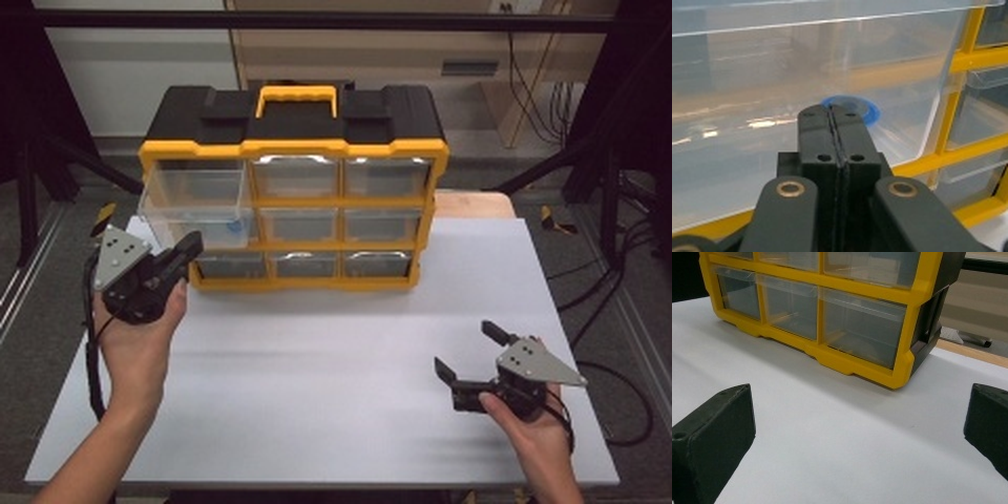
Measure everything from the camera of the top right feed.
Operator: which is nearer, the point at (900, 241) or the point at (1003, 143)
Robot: The point at (900, 241)
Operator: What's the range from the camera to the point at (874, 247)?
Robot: ~3.3 inches
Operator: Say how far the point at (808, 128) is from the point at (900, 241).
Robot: ~1.8 inches
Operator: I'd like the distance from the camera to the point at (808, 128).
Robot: ~4.0 inches
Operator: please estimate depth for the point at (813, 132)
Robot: ~3.9 inches
